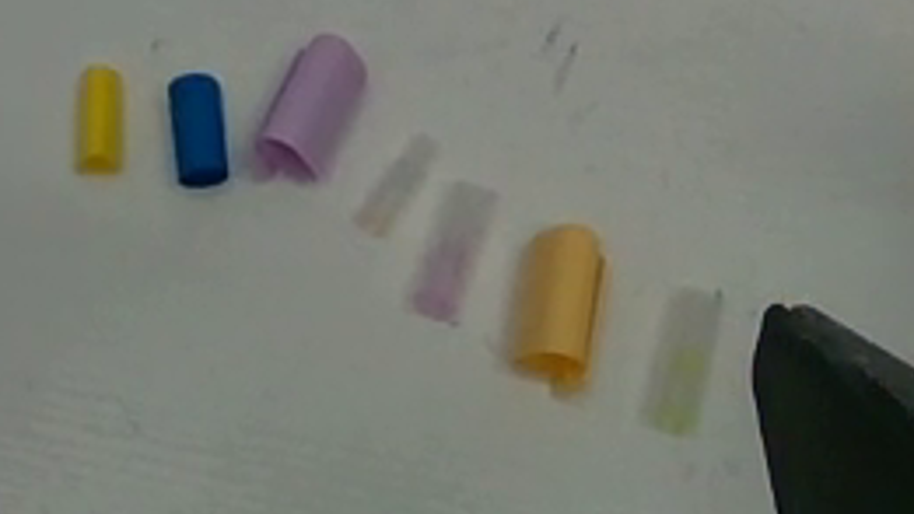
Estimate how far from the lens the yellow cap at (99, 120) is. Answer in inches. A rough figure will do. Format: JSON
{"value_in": 16}
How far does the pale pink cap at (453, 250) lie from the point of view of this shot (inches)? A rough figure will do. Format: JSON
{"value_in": 16}
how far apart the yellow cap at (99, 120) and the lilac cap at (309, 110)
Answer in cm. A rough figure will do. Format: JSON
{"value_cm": 6}
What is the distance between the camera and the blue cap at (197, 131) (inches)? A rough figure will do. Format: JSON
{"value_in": 15}
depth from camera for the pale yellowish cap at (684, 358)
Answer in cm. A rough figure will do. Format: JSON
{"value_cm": 39}
